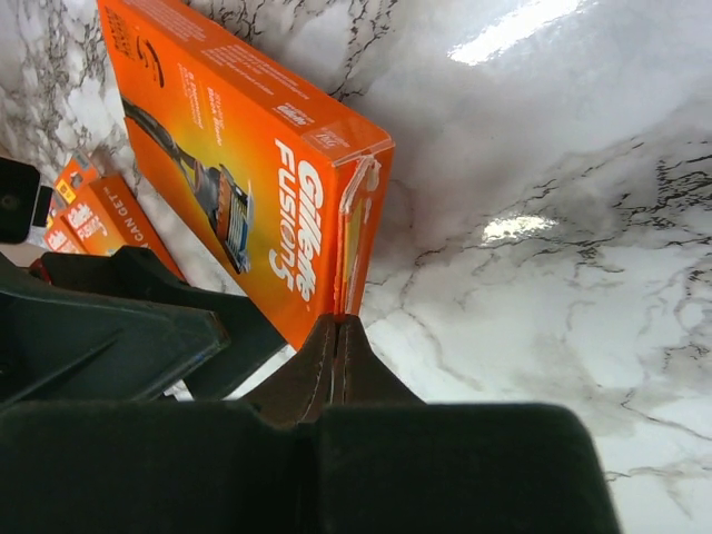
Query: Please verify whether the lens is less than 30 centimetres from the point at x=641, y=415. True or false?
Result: True.
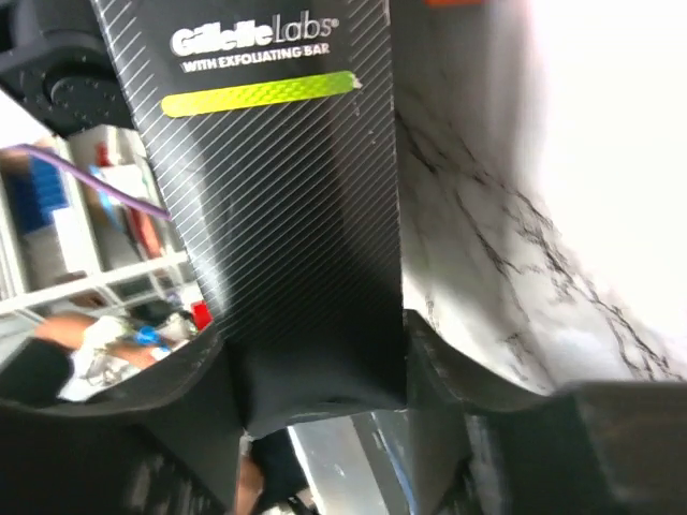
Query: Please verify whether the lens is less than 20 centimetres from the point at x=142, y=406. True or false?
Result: True.
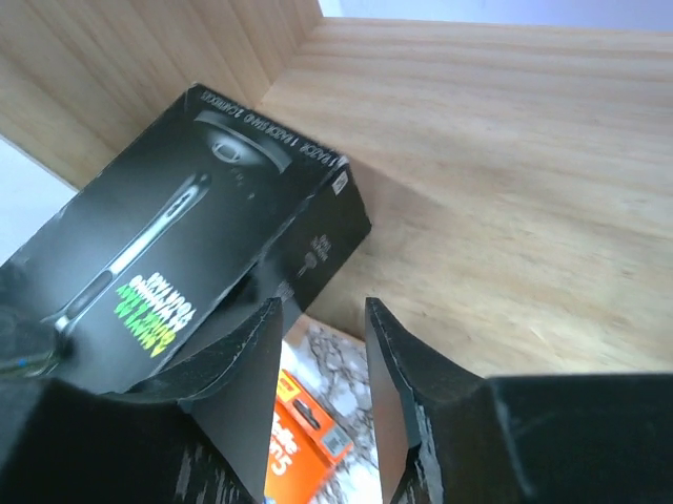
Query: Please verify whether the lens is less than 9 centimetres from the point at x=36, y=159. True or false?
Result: False.
